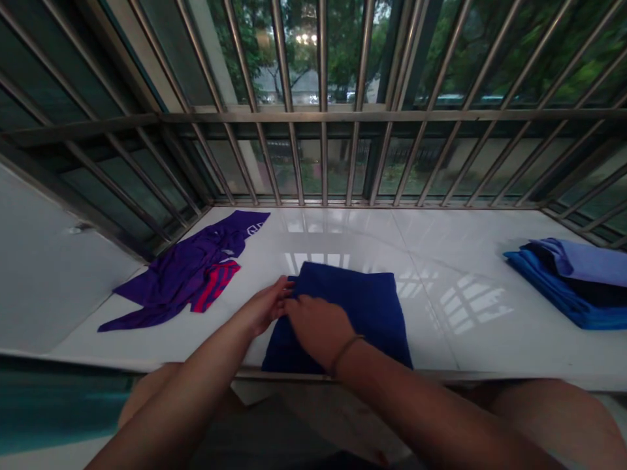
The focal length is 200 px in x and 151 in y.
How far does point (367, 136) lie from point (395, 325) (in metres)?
0.744

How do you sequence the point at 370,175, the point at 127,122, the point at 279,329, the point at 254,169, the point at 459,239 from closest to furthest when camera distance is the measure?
the point at 279,329
the point at 127,122
the point at 370,175
the point at 459,239
the point at 254,169

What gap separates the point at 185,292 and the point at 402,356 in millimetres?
535

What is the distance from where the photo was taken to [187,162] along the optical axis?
76.3cm

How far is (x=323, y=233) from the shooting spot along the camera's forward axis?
1.054m

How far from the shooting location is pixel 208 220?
836 millimetres

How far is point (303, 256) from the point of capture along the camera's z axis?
1272 millimetres

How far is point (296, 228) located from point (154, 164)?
2.000 ft

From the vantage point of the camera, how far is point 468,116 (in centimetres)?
53.1

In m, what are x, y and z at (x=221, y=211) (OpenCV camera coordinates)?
(-0.390, -0.132, 0.886)

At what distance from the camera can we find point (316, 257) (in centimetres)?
126.9

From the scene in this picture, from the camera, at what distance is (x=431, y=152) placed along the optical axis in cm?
71.5

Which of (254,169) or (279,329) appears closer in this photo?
(279,329)

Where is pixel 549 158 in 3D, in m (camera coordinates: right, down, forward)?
(0.822, -0.353, 0.642)

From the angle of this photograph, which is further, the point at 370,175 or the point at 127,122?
the point at 370,175

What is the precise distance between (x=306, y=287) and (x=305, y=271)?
0.162 feet

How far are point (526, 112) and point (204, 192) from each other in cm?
113.4

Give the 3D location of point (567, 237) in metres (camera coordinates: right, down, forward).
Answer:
(0.919, 0.014, 0.678)

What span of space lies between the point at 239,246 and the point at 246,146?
183.3 centimetres

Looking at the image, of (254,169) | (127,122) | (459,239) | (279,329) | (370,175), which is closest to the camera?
(279,329)

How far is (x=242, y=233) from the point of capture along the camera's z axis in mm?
738

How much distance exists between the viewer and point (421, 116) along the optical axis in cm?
54.3
